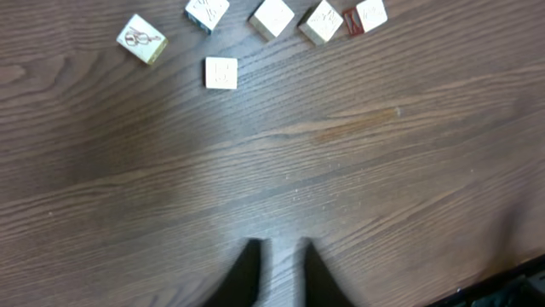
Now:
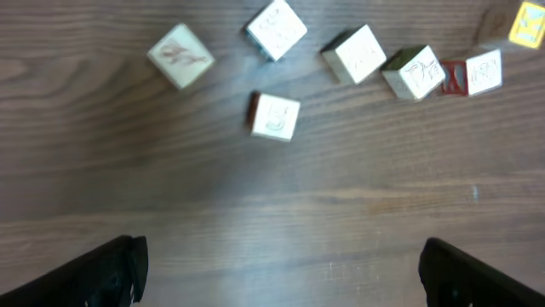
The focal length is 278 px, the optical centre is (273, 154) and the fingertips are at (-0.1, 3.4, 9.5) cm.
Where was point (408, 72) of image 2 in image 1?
[314, 22]
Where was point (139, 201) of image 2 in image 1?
[132, 163]
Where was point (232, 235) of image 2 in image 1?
[212, 179]
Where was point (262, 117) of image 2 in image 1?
[210, 75]
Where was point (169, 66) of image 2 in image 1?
[133, 47]
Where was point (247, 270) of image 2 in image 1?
[230, 206]
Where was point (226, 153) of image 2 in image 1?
[192, 112]
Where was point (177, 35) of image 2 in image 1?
[134, 23]
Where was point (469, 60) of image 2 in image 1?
[358, 5]
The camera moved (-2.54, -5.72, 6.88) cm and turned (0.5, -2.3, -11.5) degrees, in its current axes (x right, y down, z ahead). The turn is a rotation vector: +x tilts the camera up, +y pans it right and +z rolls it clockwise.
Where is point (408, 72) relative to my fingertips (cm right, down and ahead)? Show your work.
Same point in image 1: (314, 22)
Lens distortion: small
With the camera's turn undone = (314, 22) rotated by (-0.5, 2.3, 11.5) degrees = (351, 36)
Disparity in x = 351 - 408 = -57 px
Pixels from centre = 351 - 273 = 78 px
Depth = (focal length * move right - pixels from centre * move ahead) / disparity = (278 * (-2.54) - 78 * 6.88) / (-57) = (-706.12 - 536.64) / (-57) = -1242.76 / (-57) = 21.8 cm
Right of the camera = (x - centre x) * depth / focal length = (408 - 273) * 21.8 / 278 = 10.6 cm
Down from the camera = (y - centre y) * depth / focal length = (72 - 154) * 21.8 / 278 = -6.4 cm
From the fingertips = (right, down, depth) - fingertips = (10.6, -6.4, 21.8) - (-0.1, 3.4, 9.5) = (10.7, -9.8, 12.3) cm
Between the fingers? no
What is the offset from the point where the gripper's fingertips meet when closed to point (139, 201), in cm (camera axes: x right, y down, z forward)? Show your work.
Same point in image 1: (132, 163)
Lens distortion: small
With the camera's turn undone = (132, 163) rotated by (-0.5, 2.3, 11.5) degrees = (146, 139)
Disparity in y = 139 - 201 = -62 px
Pixels from centre = 139 - 154 = -15 px
Depth = (focal length * move down - pixels from centre * move ahead) / disparity = (278 * (-5.72) - (-15) * 6.88) / (-62) = (-1590.16 - (-103.2)) / (-62) = -1486.96 / (-62) = 24.0 cm
Right of the camera = (x - centre x) * depth / focal length = (139 - 273) * 24.0 / 278 = -11.6 cm
Down from the camera = (y - centre y) * depth / focal length = (201 - 154) * 24.0 / 278 = 4.1 cm
From the fingertips = (right, down, depth) - fingertips = (-11.6, 4.1, 24.0) - (-0.1, 3.4, 9.5) = (-11.5, 0.7, 14.5) cm
Between the fingers? no
